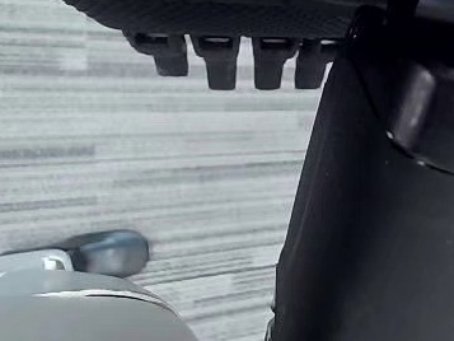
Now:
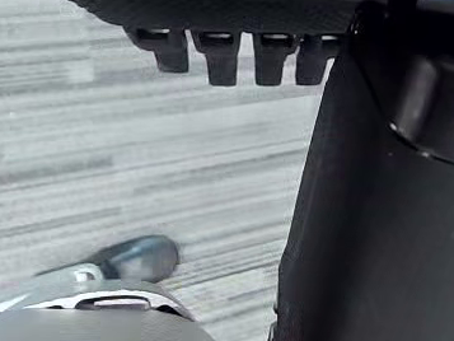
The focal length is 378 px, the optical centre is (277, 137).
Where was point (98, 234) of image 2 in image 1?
[71, 222]
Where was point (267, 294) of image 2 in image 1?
[234, 300]
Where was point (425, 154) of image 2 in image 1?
on the gripper
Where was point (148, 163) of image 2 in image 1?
[130, 157]
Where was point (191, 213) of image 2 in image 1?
[167, 211]
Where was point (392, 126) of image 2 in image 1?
on the gripper
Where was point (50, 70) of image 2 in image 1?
[44, 54]
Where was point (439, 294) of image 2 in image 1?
on the gripper
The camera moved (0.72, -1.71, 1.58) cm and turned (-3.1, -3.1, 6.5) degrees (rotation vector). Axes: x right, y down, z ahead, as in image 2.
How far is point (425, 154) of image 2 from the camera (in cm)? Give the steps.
Same point in image 1: it moves with the camera, so can't triangulate
Depth by eye ≈ 4.0 cm
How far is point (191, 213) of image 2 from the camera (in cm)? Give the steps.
Same point in image 1: (167, 211)
Lens distortion: small
Corrected for the turn = (167, 211) rotated by (3.1, 3.1, -6.5) degrees = (197, 200)
Shift in y = 200 − 213 = -13 px
Pixels from centre = 200 − 137 = 63 px
Depth = (focal length × move down − pixels from centre × move ahead) ÷ shift = (378 × (-1.71) − 63 × 1.58) ÷ (-13) = (-646.38 − 99.54) ÷ (-13) = -745.92 ÷ (-13) = 57.4 cm
